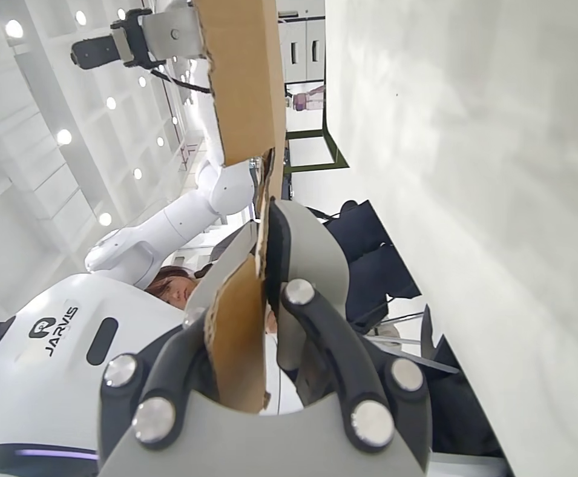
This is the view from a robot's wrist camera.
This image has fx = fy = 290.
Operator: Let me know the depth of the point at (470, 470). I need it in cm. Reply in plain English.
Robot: The camera is 55.2cm from the point at (470, 470).
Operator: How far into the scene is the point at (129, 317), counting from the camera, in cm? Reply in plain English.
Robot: Depth: 42.9cm.
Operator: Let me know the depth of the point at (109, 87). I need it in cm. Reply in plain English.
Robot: 530.4cm, roughly.
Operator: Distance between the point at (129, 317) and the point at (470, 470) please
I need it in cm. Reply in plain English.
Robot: Roughly 69.2cm.
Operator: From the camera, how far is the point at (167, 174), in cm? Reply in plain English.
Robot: Approximately 692.3cm.
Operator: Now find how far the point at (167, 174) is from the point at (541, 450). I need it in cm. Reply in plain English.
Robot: 768.3cm or so.
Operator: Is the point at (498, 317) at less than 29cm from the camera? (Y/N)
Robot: Y
